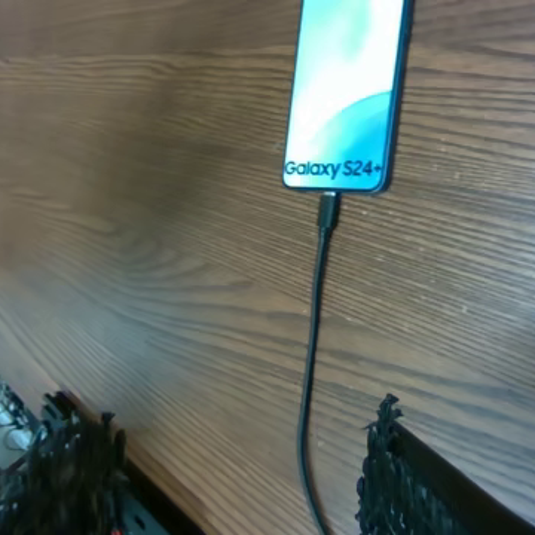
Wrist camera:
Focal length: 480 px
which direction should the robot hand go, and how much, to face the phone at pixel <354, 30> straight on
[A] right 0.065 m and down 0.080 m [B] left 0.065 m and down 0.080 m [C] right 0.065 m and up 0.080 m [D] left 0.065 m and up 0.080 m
C
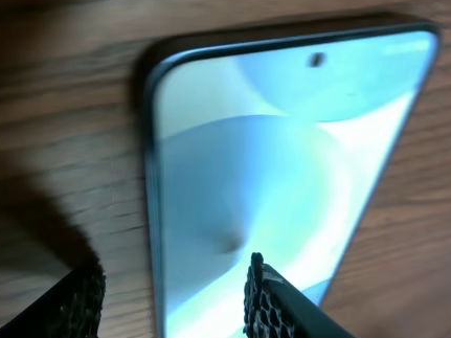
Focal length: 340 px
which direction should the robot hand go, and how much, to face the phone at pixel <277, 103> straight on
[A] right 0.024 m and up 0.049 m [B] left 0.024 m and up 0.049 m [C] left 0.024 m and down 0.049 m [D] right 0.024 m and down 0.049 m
A
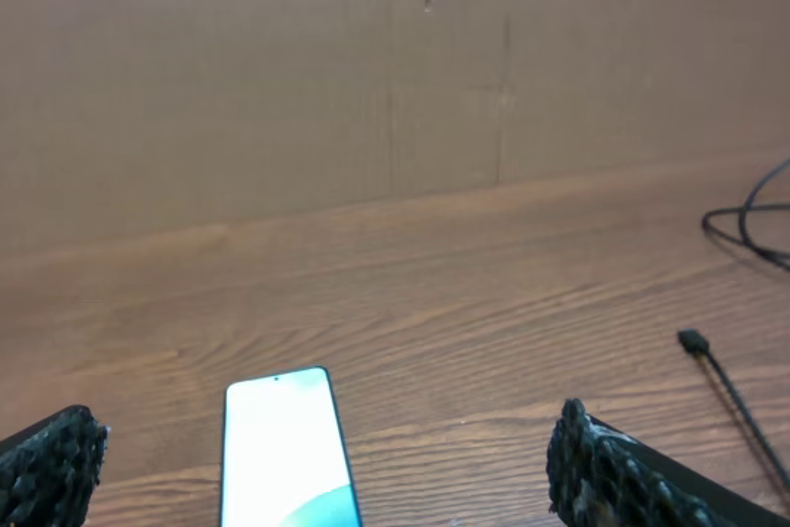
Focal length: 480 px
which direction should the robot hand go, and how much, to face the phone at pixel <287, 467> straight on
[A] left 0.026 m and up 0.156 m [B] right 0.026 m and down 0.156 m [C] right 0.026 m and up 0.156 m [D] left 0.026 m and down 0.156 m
D
